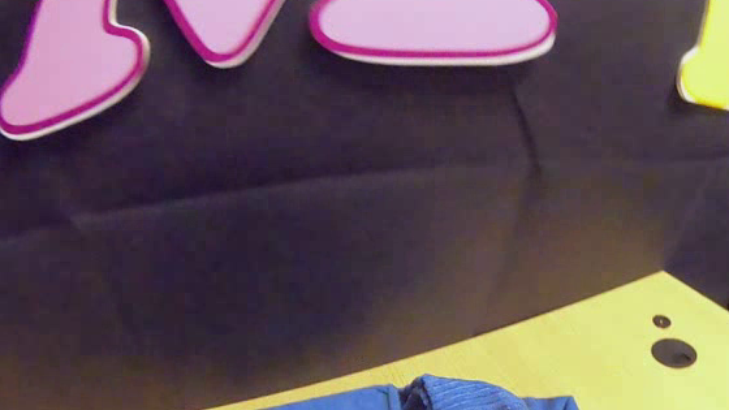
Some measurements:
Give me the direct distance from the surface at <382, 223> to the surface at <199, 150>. Roughly 14.9 cm in a straight line.
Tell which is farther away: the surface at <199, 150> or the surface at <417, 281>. Farther: the surface at <417, 281>
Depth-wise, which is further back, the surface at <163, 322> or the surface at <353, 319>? I'd go with the surface at <353, 319>.
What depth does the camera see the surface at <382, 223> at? 31.7 cm from the camera.
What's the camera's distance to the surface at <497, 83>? Roughly 29.1 cm.
